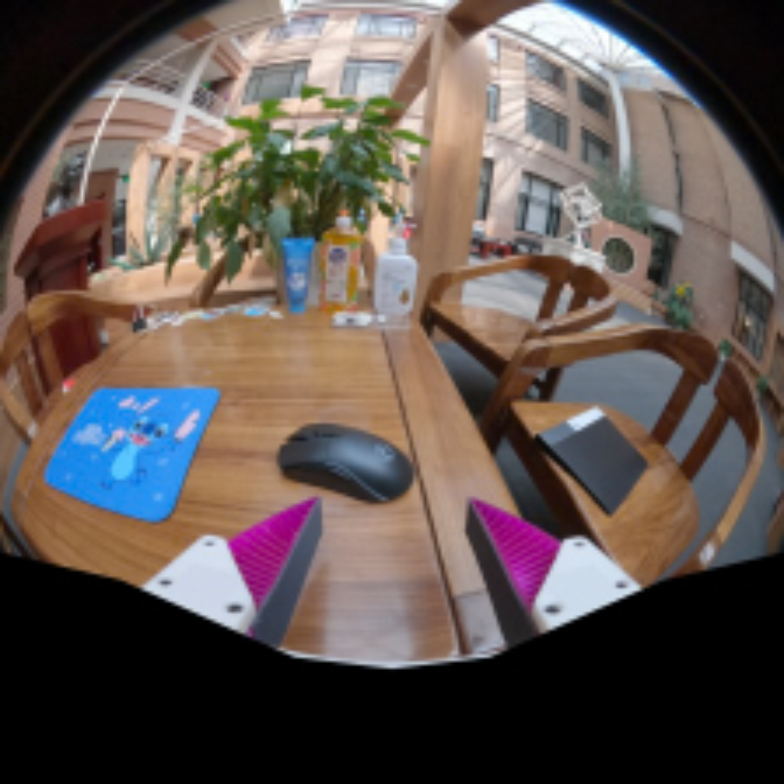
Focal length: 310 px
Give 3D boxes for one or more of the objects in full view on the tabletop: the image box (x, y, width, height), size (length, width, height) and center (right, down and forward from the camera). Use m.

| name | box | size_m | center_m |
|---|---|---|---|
| black computer mouse | [276, 424, 137, 80] | [0.116, 0.049, 0.035] | [-0.040, 0.062, 0.260] |

